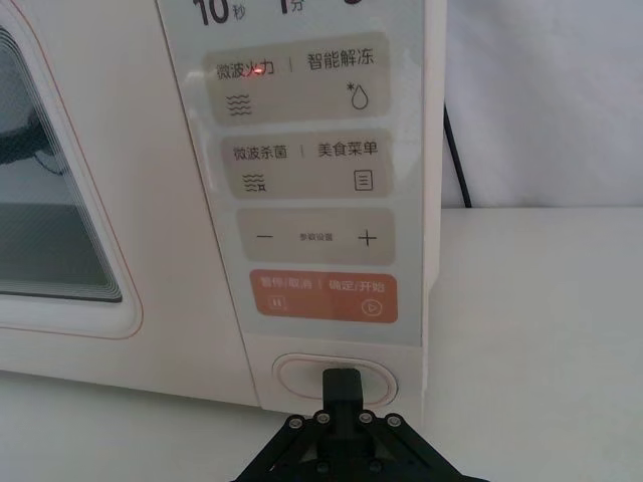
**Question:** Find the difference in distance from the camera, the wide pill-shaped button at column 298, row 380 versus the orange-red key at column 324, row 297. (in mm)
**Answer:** 26 mm

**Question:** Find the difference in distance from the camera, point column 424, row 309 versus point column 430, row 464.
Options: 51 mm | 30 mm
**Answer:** 30 mm

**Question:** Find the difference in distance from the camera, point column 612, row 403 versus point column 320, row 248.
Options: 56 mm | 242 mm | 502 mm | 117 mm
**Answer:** 56 mm

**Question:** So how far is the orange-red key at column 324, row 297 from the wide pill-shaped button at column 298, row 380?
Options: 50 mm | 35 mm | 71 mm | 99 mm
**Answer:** 50 mm

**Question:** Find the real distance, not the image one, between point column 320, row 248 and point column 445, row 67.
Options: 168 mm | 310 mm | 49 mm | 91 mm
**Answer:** 310 mm

